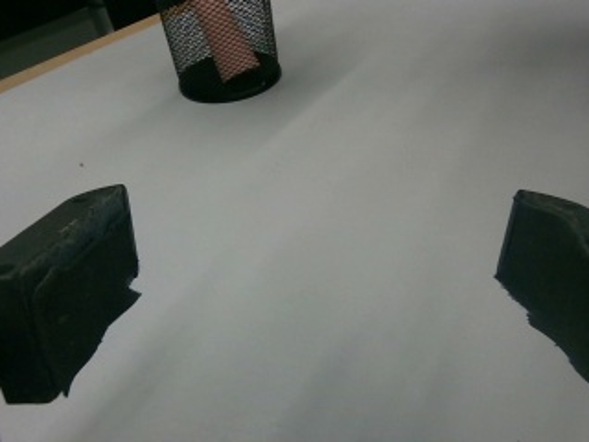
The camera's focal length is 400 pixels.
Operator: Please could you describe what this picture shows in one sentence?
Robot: The picture shows a mostly empty white or light grey surface seen between two worn, dark gripper fingers, with a black mesh holder containing something reddish at the top.
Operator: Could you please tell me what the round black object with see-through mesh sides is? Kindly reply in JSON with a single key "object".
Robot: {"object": "mesh pen holder"}
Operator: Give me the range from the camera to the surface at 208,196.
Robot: 220 millimeters.
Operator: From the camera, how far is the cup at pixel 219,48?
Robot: 280 millimeters.
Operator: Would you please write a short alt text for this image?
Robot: Two dark gripper fingers reach over a pale surface with a black mesh container near its far edge.
